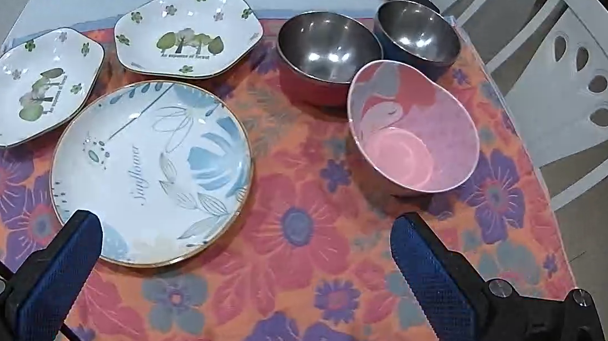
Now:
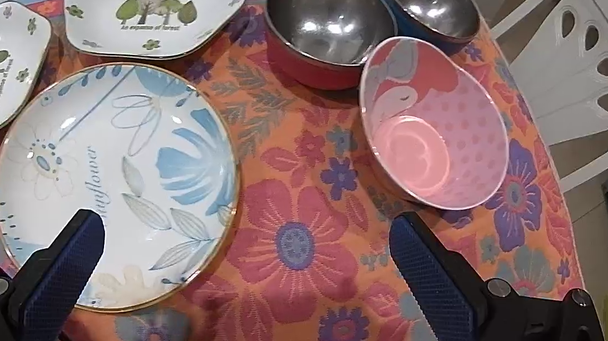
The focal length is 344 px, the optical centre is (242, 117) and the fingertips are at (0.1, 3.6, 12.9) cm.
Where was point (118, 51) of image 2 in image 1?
[160, 71]
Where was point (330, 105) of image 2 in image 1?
[330, 119]
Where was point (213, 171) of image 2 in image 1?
[233, 165]
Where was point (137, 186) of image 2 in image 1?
[171, 175]
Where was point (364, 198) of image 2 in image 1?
[356, 192]
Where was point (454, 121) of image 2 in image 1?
[434, 131]
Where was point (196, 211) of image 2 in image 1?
[217, 195]
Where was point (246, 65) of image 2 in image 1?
[262, 88]
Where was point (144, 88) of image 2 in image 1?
[180, 101]
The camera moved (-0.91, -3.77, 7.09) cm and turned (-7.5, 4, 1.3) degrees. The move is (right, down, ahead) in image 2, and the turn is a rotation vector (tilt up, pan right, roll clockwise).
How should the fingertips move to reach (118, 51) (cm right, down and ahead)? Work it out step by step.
Same point in image 1: (160, 71)
Lens distortion: too large to triangulate
Depth: about 28.3 cm
Right of the camera: about -10.8 cm
Down from the camera: about -5.7 cm
From the fingertips = (right, down, depth) - fingertips = (-10.8, -5.7, 28.3) - (0.1, 3.6, 12.9) = (-10.9, -9.3, 15.4) cm
Between the fingers? no
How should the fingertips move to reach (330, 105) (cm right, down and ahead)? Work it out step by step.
Same point in image 1: (330, 119)
Lens distortion: small
Without the rotation = (330, 119) rotated by (7.5, -4, -1.3) degrees = (305, 72)
Parallax in y = 72 - 105 = -33 px
Pixels from centre = 72 - 117 = -45 px
Depth = (focal length * move down - pixels from centre * move ahead) / parallax = (344 * (-3.77) - (-45) * 7.09) / (-33) = (-1296.88 - (-319.05)) / (-33) = -977.83 / (-33) = 29.6 cm
Right of the camera: about 7.8 cm
Down from the camera: about -1.0 cm
From the fingertips = (right, down, depth) - fingertips = (7.8, -1.0, 29.6) - (0.1, 3.6, 12.9) = (7.7, -4.6, 16.7) cm
Between the fingers? no
